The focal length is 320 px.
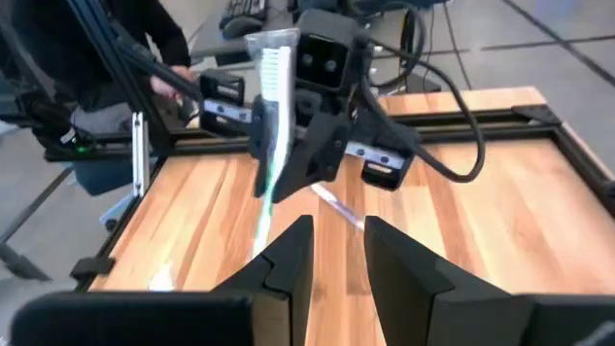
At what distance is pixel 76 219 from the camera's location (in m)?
1.71

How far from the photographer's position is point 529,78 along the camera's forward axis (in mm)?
2298

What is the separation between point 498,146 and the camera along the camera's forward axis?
0.55 meters

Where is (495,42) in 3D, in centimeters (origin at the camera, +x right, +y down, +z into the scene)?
(167.4, -116.7, 279.0)

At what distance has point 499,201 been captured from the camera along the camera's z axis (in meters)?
0.46

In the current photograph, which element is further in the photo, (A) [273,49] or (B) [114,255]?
(B) [114,255]

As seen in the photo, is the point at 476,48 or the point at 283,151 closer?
the point at 283,151

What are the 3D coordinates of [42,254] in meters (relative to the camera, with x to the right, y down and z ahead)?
(-1.315, 0.402, 1.556)

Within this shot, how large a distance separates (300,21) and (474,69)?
8.948 ft

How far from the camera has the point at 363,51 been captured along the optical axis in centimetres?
23.0

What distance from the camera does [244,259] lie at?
0.45m

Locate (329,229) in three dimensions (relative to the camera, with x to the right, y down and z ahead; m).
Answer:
(0.033, 0.084, 0.467)

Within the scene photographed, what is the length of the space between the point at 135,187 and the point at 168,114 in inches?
6.12

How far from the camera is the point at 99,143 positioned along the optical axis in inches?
27.08

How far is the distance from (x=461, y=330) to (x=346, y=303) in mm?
360

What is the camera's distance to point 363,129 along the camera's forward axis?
0.25m

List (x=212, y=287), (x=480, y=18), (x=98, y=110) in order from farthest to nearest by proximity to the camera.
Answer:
(x=480, y=18)
(x=98, y=110)
(x=212, y=287)

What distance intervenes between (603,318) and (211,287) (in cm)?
44.1

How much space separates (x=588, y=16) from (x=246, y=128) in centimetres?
406.6

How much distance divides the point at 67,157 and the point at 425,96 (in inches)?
30.83

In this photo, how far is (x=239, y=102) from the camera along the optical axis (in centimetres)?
26.1

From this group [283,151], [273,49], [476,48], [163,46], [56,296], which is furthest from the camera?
[476,48]

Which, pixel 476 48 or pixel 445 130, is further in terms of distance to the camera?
pixel 476 48
